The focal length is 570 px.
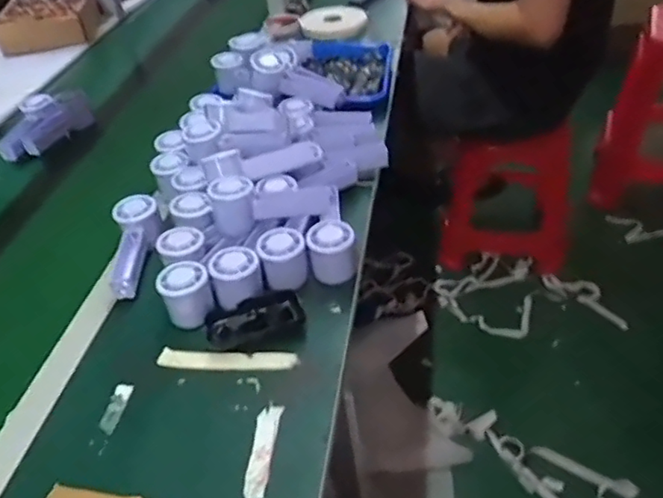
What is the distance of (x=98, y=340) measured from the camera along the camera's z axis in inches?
25.63

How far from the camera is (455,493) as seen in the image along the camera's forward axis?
121.7cm

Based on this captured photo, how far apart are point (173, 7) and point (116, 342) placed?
126.7 cm

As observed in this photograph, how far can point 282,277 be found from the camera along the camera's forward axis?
2.254 ft

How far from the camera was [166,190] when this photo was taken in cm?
85.7

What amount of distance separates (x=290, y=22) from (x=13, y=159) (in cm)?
70.4

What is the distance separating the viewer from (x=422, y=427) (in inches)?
51.41

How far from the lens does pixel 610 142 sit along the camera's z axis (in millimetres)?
1745

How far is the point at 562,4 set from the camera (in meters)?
1.051

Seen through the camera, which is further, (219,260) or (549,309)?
(549,309)

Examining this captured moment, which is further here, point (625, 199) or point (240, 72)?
point (625, 199)

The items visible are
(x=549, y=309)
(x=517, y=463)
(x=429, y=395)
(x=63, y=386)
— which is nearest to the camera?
(x=63, y=386)

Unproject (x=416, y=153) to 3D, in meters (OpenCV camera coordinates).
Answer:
(0.255, -0.284, 1.710)

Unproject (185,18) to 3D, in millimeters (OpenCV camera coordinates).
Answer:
(-417, -658, 1639)

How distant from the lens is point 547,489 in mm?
1209

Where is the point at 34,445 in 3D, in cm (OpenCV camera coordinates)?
(-29.2, 19.3, 56.5)

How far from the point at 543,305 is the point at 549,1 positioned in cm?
84.5

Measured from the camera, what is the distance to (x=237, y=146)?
0.805 metres

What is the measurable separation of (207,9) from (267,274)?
4.019ft

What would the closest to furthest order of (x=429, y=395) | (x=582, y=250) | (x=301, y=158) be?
1. (x=301, y=158)
2. (x=429, y=395)
3. (x=582, y=250)

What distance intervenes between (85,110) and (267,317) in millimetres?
643

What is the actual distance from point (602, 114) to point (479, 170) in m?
0.383

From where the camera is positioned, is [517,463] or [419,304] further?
[419,304]
